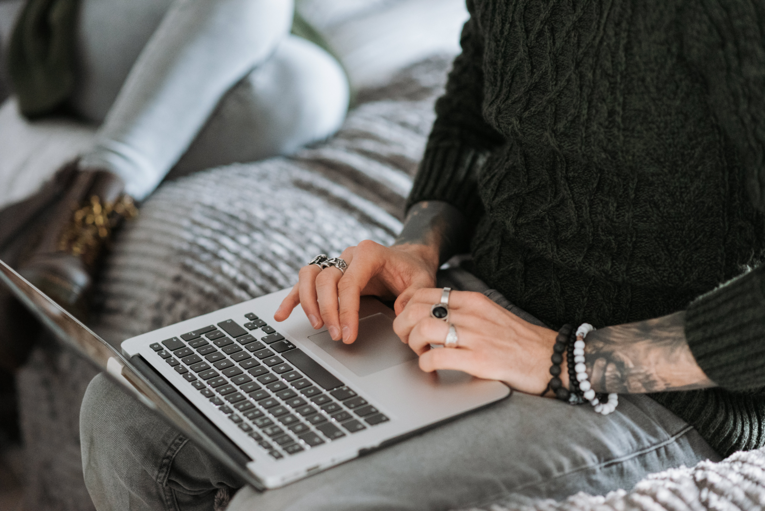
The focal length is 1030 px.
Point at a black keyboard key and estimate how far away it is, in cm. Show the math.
Pixel: (312, 369)
Endpoints: (287, 351), (338, 386)
Apparent size = sqrt((338 - 287)^2 + (386 - 351)^2) = 62 px
Physical size ≈ 5.0 cm
Depth = focal length * physical size / apparent size = 1030 * 5.0 / 62 = 83.1 cm
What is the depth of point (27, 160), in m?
1.663
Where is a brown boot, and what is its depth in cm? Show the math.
Pixel: (77, 238)
Endpoints: (50, 296), (109, 172)
Apparent size = sqrt((109 - 50)^2 + (296 - 172)^2) = 137 px
Physical size ≈ 18.3 cm
Depth = focal length * physical size / apparent size = 1030 * 18.3 / 137 = 137.6 cm
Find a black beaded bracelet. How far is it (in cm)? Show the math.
Pixel: (558, 362)
Endpoints: (555, 396), (564, 324)
Apparent size = sqrt((564 - 555)^2 + (396 - 324)^2) = 73 px
Physical size ≈ 5.7 cm
Depth = focal length * physical size / apparent size = 1030 * 5.7 / 73 = 80.4 cm
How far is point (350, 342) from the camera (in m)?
0.850
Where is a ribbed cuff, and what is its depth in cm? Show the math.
Pixel: (450, 177)
Endpoints: (428, 145), (477, 218)
Apparent size = sqrt((477 - 428)^2 + (218 - 145)^2) = 88 px
Physical size ≈ 9.1 cm
Depth = focal length * physical size / apparent size = 1030 * 9.1 / 88 = 106.5 cm
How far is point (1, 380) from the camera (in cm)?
156.8
